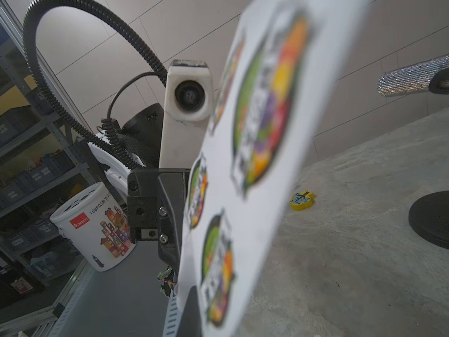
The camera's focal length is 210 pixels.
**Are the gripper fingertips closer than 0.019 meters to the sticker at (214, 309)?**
No.

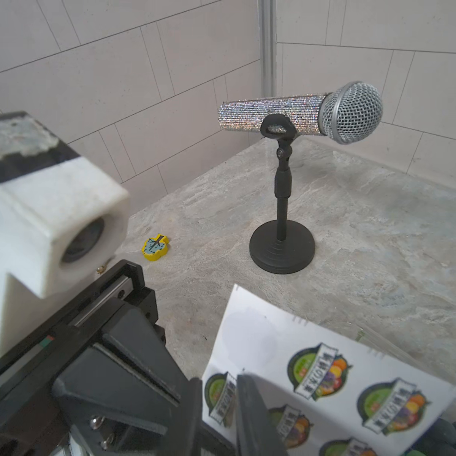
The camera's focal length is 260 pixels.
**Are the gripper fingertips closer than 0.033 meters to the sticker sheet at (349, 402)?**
No.

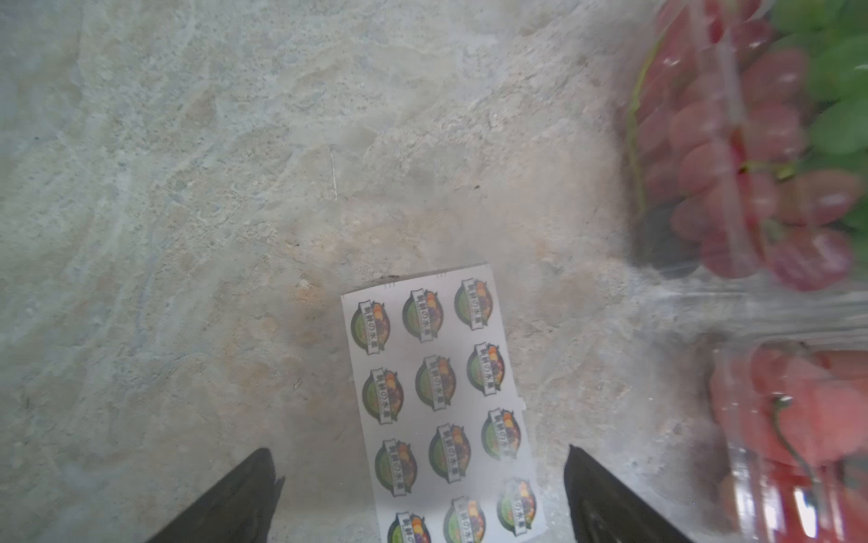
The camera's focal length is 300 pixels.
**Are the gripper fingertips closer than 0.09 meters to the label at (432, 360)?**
Yes.

